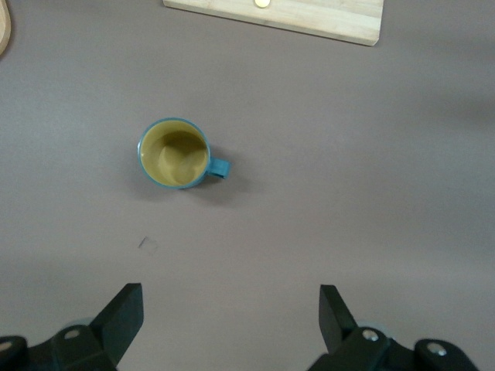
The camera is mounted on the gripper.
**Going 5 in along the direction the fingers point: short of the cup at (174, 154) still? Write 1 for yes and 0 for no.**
1

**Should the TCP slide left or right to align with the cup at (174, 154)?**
left

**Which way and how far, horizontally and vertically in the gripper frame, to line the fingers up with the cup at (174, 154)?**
left by 3.9 in, up by 3.5 in

